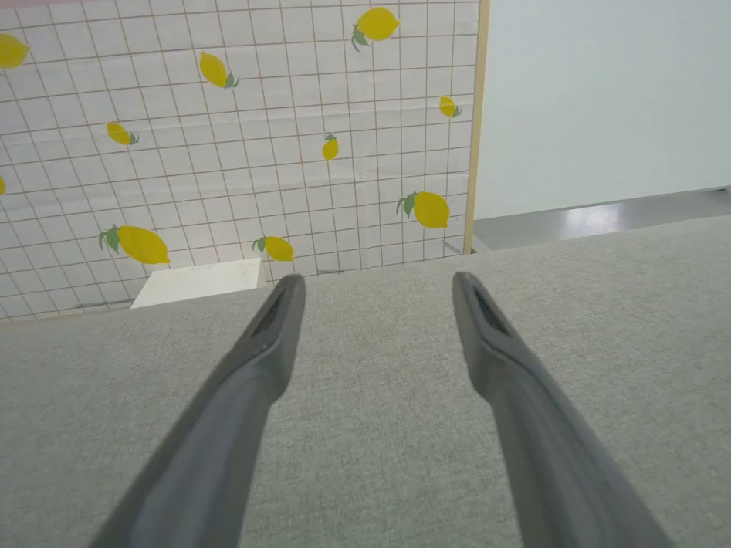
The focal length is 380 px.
Q1. How far apart, point to point, are the spot at pixel column 159, row 214 and the spot at pixel column 525, row 185 in m?
A1. 0.935

Q2. What distance separates the spot at pixel column 593, row 21 from the camera in m?
A2. 0.878

Q3. Say the depth of the spot at pixel column 681, row 125. Answer in m.
A3. 1.072

Q4. Guess how far the spot at pixel column 126, row 417 is from the lens. Answer in m.
A4. 0.192

